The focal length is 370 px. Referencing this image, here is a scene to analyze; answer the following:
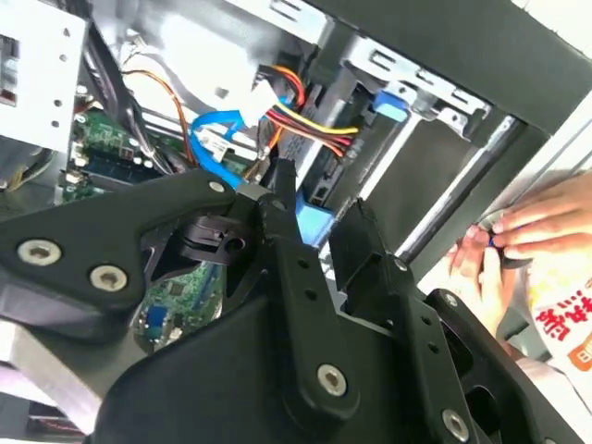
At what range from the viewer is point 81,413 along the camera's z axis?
0.060 metres

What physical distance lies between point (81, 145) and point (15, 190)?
0.076 m

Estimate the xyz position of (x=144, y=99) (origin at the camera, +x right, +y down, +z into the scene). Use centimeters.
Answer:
(-12.5, -10.1, 30.6)

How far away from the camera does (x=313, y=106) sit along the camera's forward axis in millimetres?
227

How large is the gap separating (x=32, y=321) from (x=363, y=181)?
0.586 feet

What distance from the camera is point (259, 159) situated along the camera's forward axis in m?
0.290

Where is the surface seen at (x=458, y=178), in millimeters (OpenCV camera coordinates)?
(92, -23, 204)

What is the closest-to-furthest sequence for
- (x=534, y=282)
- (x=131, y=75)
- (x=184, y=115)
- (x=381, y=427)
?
(x=381, y=427), (x=131, y=75), (x=184, y=115), (x=534, y=282)

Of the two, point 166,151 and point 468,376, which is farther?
point 166,151

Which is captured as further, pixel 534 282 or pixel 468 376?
pixel 534 282

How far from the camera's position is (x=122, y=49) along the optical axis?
0.918 ft

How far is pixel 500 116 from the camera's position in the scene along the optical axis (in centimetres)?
18.2

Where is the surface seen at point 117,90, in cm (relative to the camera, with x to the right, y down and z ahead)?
(-9.1, -6.8, 18.9)

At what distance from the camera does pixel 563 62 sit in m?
0.165

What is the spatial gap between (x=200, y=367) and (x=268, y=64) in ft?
0.969

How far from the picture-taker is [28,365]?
0.209ft

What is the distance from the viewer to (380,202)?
30.2 centimetres

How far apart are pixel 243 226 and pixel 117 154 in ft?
0.863

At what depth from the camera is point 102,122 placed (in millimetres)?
305

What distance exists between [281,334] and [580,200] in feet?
1.503

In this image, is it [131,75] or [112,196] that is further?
[131,75]

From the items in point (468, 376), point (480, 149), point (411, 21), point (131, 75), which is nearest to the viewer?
point (468, 376)
